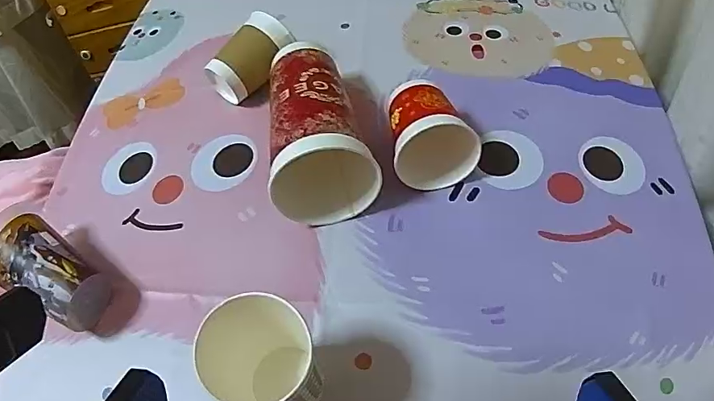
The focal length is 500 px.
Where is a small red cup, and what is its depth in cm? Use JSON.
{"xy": [437, 147], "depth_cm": 39.6}
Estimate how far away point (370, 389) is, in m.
0.35
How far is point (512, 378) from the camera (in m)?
0.34
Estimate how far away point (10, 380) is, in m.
0.37
